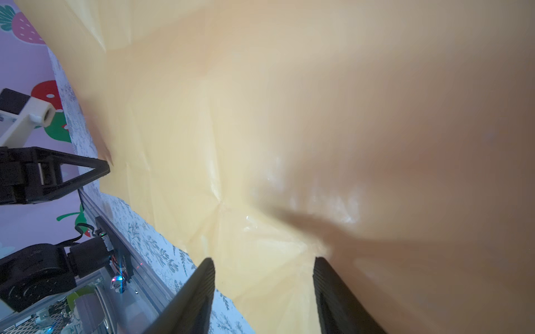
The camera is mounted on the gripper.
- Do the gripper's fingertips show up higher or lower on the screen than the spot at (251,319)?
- The gripper's fingertips are higher in the image.
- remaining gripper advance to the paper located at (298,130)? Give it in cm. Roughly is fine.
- The paper located at (298,130): 3 centimetres.
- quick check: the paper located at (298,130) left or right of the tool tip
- Pretty sure it's right.
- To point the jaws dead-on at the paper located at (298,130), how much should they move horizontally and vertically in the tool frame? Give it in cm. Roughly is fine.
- Shift 2 centimetres right and 6 centimetres up.
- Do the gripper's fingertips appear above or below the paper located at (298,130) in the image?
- The gripper's fingertips appear below the paper located at (298,130) in the image.
